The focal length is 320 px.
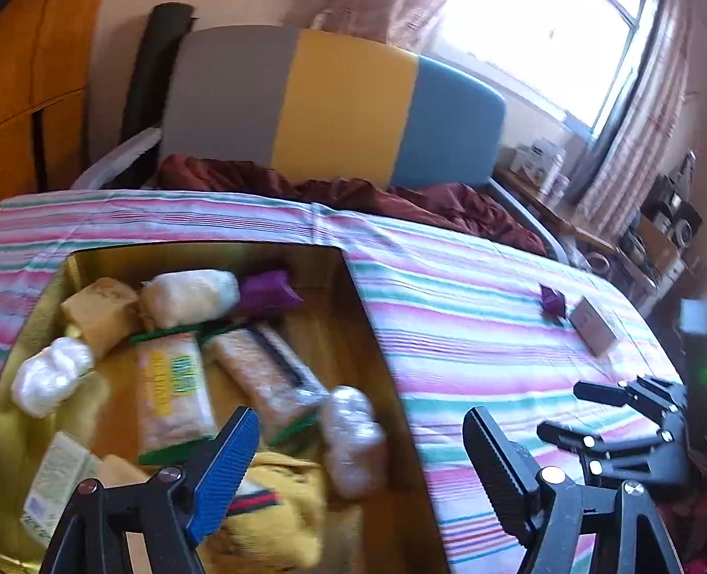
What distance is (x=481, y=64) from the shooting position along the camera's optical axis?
1040 mm

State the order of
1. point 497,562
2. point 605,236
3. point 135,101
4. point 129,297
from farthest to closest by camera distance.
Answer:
point 605,236, point 135,101, point 129,297, point 497,562

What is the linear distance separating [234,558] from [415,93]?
106.9cm

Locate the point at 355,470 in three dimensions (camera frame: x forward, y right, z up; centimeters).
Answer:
(14.9, 0.0, -9.8)

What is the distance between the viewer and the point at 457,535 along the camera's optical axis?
0.491ft

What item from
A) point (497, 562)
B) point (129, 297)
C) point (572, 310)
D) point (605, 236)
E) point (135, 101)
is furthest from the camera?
point (605, 236)

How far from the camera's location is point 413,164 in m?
0.951

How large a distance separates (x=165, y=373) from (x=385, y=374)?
0.146 metres

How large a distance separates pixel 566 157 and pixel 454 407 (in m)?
1.719

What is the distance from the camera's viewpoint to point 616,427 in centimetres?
26.4

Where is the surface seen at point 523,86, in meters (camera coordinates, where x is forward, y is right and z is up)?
(1.103, 0.778, 0.971)

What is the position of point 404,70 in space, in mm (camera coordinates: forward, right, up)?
(801, 149, 678)

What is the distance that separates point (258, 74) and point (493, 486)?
100.3cm

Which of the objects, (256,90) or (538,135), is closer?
(256,90)

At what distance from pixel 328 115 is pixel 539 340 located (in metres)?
0.810

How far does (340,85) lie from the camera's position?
0.794 meters

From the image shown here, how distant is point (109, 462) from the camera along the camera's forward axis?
0.108 metres

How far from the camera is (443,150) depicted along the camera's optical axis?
942 mm

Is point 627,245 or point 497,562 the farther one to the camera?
point 627,245

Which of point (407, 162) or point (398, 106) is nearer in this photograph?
point (398, 106)

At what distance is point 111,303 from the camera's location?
19.6cm

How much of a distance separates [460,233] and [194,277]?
1.544 feet

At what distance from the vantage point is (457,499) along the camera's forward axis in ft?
0.562
